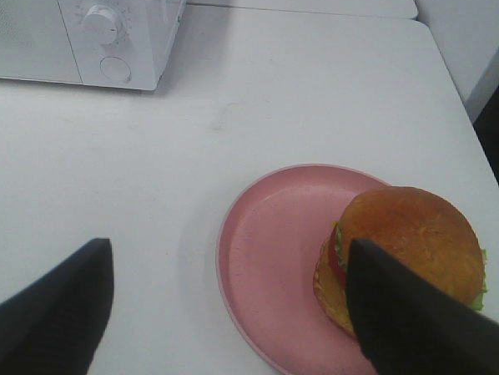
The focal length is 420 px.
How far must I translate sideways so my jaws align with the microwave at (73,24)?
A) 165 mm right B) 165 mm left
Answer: B
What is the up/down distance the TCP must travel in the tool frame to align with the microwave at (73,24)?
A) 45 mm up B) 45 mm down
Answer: A
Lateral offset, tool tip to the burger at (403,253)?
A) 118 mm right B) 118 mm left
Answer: A
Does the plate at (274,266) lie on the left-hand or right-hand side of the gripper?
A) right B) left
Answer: A
